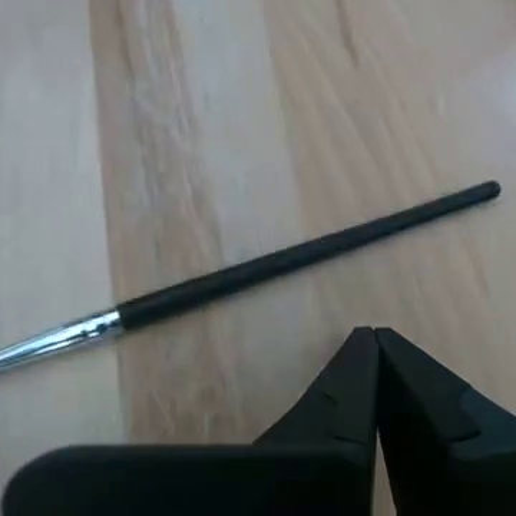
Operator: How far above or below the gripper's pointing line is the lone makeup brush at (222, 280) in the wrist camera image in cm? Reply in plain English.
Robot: A correction of 1.5 centimetres up.
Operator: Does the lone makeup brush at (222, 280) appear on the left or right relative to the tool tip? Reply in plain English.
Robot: left
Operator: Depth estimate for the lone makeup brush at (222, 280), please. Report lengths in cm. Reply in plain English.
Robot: It's about 10.7 centimetres away.
